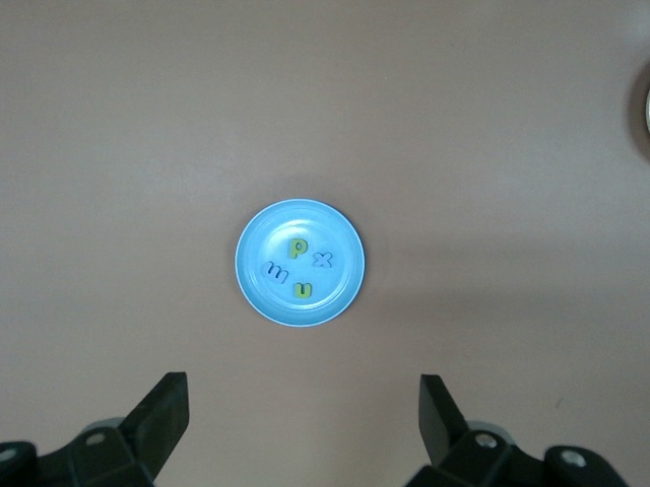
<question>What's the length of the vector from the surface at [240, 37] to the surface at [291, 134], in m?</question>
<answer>Approximately 0.165 m.</answer>
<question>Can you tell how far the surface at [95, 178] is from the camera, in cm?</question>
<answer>62.1 cm from the camera.</answer>
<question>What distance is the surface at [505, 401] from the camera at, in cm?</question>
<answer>Maybe 65.0 cm.</answer>
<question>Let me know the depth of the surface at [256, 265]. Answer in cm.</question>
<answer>62.5 cm, roughly.</answer>
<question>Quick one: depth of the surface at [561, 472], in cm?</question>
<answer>I'd say 9.1 cm.</answer>
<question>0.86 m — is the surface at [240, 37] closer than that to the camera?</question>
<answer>yes</answer>
